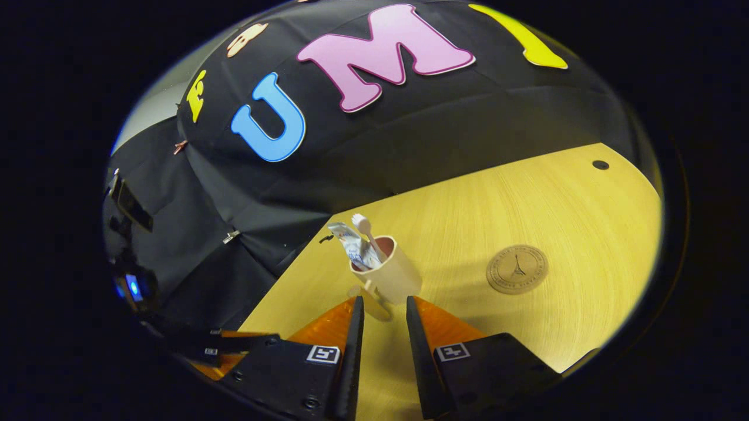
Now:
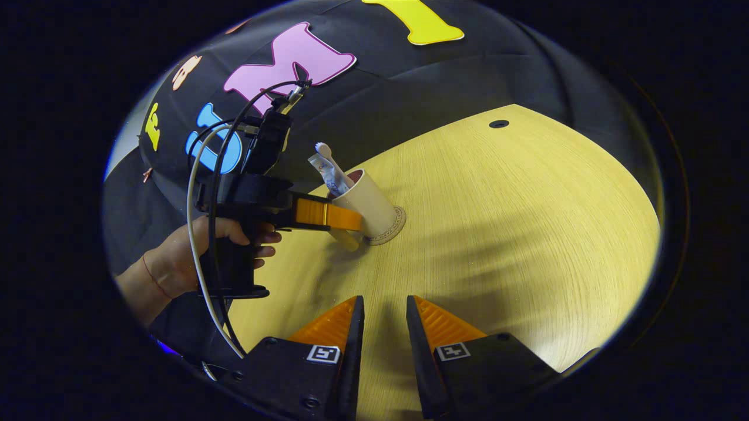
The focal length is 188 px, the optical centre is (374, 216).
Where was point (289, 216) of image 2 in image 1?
moved
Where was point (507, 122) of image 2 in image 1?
[607, 165]
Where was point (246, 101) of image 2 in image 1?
[325, 75]
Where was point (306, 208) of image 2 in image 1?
moved
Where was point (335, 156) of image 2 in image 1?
[426, 166]
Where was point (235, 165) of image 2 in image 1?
[290, 153]
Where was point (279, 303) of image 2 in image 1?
hidden
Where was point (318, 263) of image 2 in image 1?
hidden
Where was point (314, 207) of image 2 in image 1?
moved
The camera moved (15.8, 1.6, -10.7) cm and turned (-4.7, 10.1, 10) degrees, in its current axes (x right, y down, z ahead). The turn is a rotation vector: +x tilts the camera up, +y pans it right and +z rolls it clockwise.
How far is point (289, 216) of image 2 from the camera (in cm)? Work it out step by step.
In image 1: it moved, so can't triangulate
Depth by eye: about 19.7 cm
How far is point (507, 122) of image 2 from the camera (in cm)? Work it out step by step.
In image 1: (607, 165)
Lens distortion: too large to triangulate
Depth by eye: about 32.7 cm
